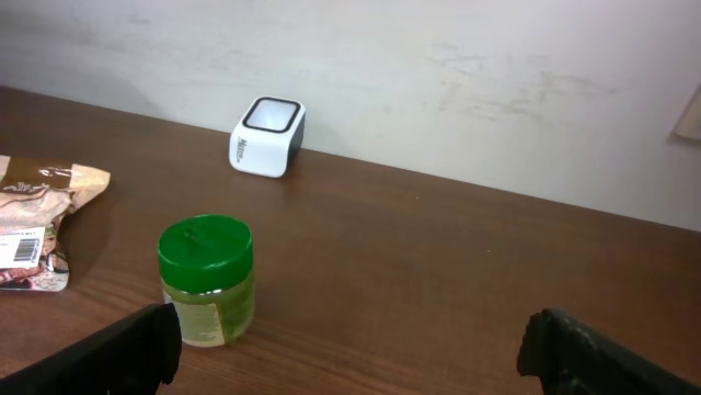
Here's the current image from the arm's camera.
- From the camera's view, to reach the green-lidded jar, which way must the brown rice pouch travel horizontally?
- Right.
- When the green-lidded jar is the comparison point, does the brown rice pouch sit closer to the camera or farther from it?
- Farther.
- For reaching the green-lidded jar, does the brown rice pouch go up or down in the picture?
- Down.
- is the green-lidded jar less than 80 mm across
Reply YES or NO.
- YES.
